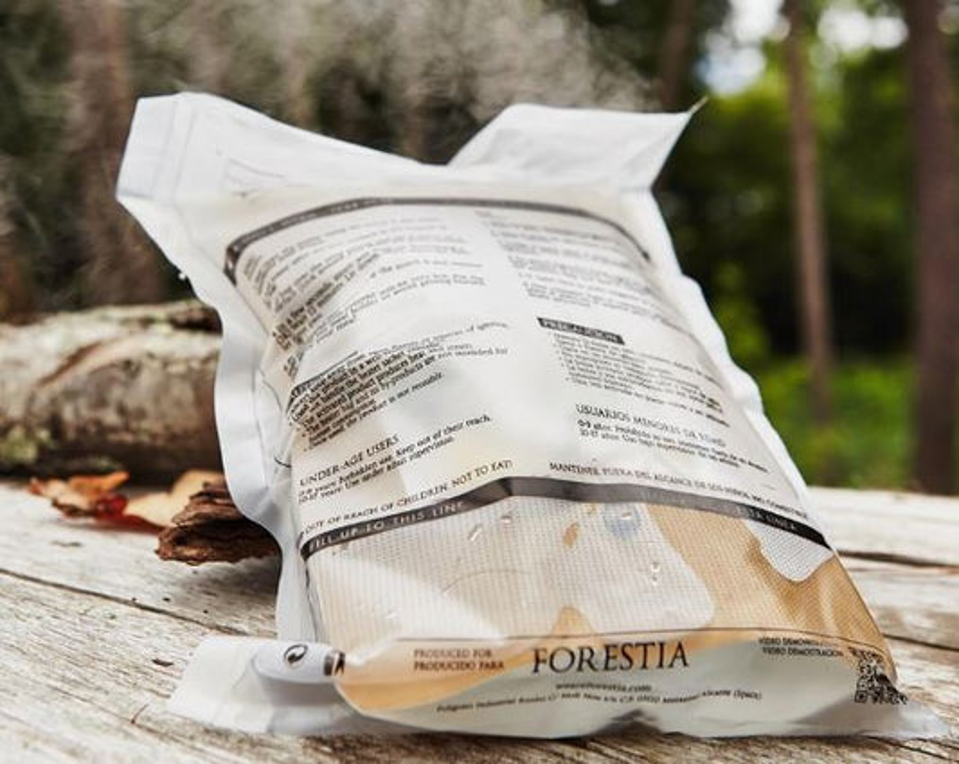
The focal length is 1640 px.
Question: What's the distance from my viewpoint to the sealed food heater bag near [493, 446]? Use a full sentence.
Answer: The depth of the sealed food heater bag near [493, 446] is 20.3 inches.

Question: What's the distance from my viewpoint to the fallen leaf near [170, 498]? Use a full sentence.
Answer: The depth of the fallen leaf near [170, 498] is 28.5 inches.

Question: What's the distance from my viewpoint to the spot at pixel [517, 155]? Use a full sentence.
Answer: The depth of the spot at pixel [517, 155] is 26.5 inches.

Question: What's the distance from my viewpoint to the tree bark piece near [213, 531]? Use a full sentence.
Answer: The depth of the tree bark piece near [213, 531] is 23.2 inches.

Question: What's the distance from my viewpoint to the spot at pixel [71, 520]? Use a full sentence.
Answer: The depth of the spot at pixel [71, 520] is 27.9 inches.

